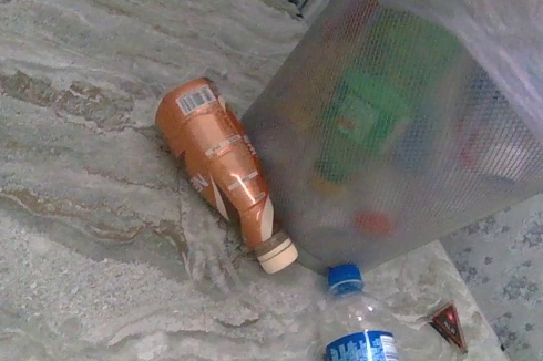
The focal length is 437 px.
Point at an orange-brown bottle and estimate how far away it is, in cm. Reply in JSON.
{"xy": [222, 166], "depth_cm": 33.6}
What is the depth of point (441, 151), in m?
0.298
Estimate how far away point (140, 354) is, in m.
0.275
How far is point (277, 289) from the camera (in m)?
0.377
